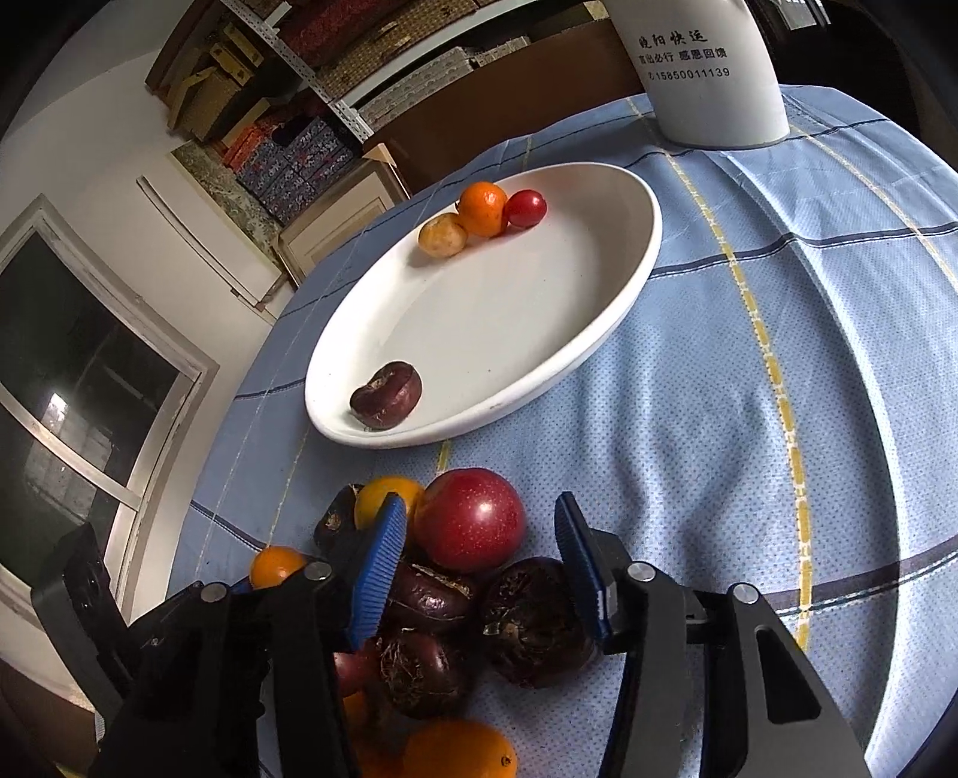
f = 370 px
[request] Stretching a string straight from the camera to each, which of the red fruit @ [470, 518] or the dark chestnut needs more string?
[reply] the dark chestnut
[request] To stretch a string straight from the camera to one object, which needs the shorter string, the dark chestnut or the red fruit @ [470, 518]?
[reply] the red fruit
